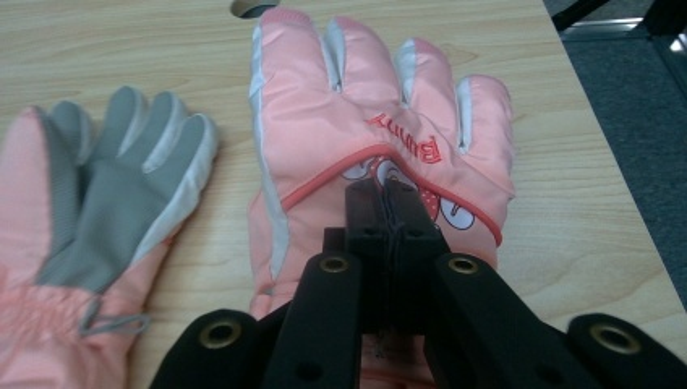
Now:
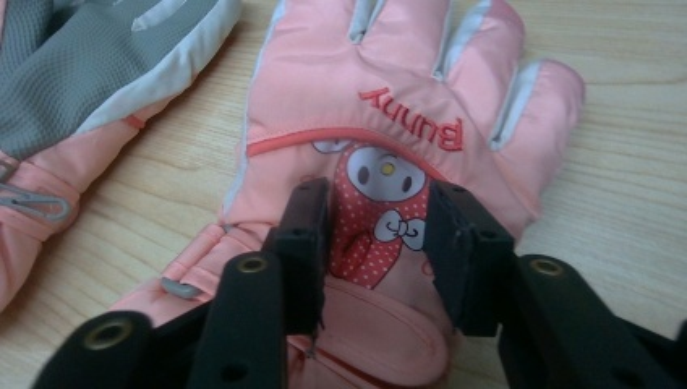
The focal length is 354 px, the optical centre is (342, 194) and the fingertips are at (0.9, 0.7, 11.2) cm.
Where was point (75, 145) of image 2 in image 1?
[135, 270]
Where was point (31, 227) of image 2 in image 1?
[123, 344]
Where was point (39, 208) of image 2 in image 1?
[129, 326]
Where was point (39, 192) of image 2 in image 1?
[123, 314]
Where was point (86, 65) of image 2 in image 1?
[127, 208]
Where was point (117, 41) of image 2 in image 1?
[140, 184]
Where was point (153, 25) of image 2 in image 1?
[160, 164]
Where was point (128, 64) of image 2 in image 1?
[155, 198]
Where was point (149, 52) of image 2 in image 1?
[166, 185]
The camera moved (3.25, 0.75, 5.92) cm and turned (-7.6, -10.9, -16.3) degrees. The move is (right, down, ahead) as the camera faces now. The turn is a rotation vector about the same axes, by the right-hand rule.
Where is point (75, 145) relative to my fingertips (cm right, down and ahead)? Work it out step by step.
Match in image 1: (135, 270)
Lens distortion: small
With the camera's turn undone = (135, 270) rotated by (7.6, 10.9, 16.3) degrees = (213, 172)
Shift in x = 213 - 75 = 138 px
Pixels from centre = 213 - 342 = -129 px
Depth = (focal length * move right - pixels from centre * move ahead) / shift = (354 * 3.25 - (-129) * 5.92) / 138 = (1150.5 - (-763.68)) / 138 = 1914.18 / 138 = 13.9 cm
Right of the camera ≈ -10.7 cm
Down from the camera ≈ -1.9 cm
From the fingertips = (right, down, depth) - fingertips = (-10.7, -1.9, 13.9) - (0.9, 0.7, 11.2) = (-11.6, -2.6, 2.7) cm
If I closed now, would that point be between the fingertips? no
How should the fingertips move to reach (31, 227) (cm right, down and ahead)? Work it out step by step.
Match in image 1: (123, 344)
Lens distortion: small
With the camera's turn undone = (123, 344) rotated by (7.6, 10.9, 16.3) degrees = (190, 231)
Shift in x = 190 - 31 = 159 px
Pixels from centre = 190 - 342 = -152 px
Depth = (focal length * move right - pixels from centre * move ahead) / shift = (354 * 3.25 - (-152) * 5.92) / 159 = (1150.5 - (-899.84)) / 159 = 2050.34 / 159 = 12.9 cm
Right of the camera ≈ -11.5 cm
Down from the camera ≈ 1.2 cm
From the fingertips = (right, down, depth) - fingertips = (-11.5, 1.2, 12.9) - (0.9, 0.7, 11.2) = (-12.4, 0.5, 1.7) cm
If I closed now, would that point be between the fingertips? no
